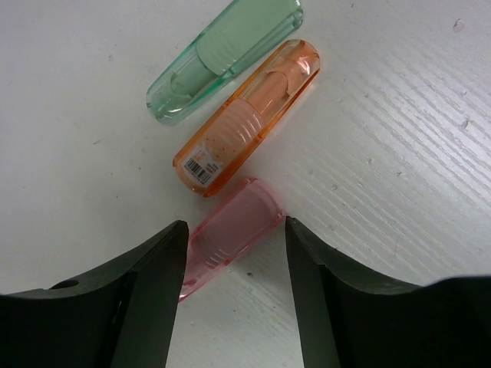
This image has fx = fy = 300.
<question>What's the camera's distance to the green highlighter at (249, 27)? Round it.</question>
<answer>13 centimetres</answer>
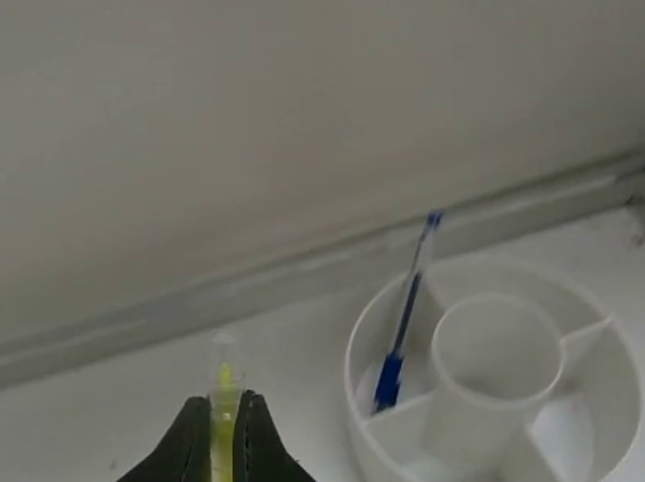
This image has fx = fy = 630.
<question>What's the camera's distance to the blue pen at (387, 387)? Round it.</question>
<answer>37 centimetres</answer>
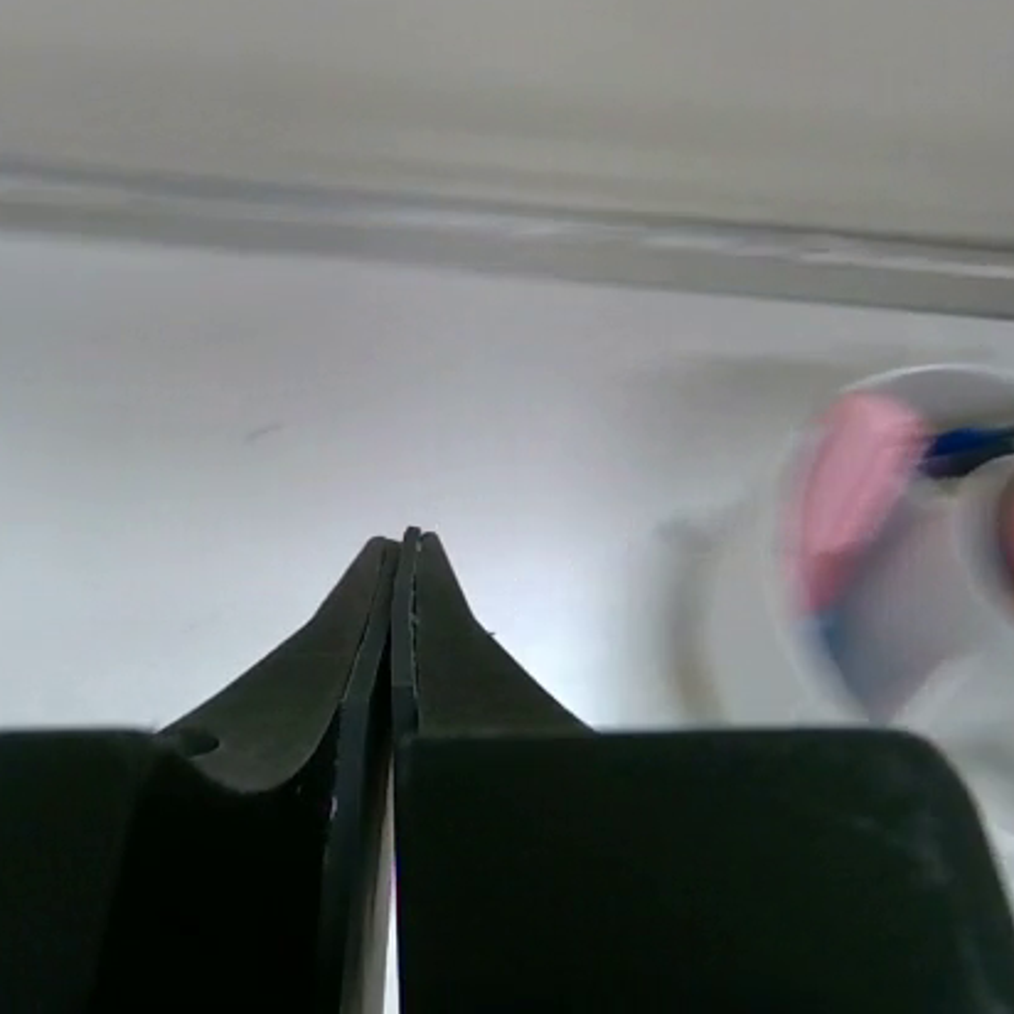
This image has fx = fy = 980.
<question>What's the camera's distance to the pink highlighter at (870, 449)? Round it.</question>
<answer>27 centimetres</answer>
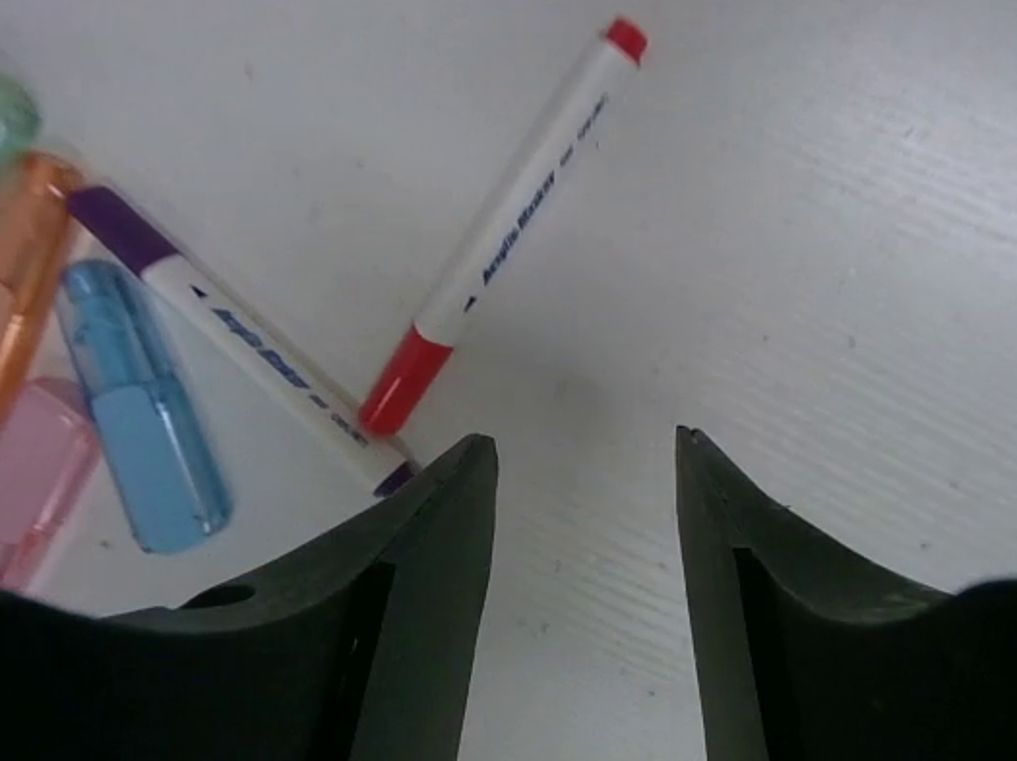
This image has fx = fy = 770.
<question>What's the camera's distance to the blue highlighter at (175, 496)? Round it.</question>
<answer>21 centimetres</answer>
